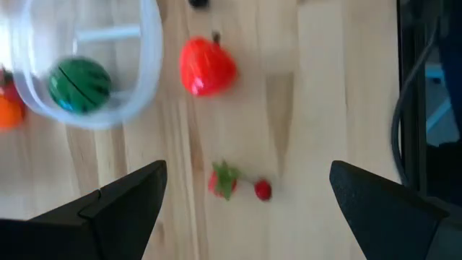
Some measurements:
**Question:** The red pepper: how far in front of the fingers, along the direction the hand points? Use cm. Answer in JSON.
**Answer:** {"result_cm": 13.2}

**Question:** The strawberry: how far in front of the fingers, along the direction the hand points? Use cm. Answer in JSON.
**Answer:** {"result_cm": 13.3}

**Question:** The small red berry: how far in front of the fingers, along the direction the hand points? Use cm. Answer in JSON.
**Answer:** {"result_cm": 12.1}

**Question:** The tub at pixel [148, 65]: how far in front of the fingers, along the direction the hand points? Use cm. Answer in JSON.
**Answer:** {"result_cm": 19.2}

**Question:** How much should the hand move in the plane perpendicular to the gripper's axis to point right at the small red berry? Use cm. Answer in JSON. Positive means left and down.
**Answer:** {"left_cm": -2.3, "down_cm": 9.0}

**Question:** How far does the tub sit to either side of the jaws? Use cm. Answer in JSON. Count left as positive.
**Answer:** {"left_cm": 11.2}

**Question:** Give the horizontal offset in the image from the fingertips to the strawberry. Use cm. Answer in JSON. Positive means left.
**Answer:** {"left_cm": 2.0}

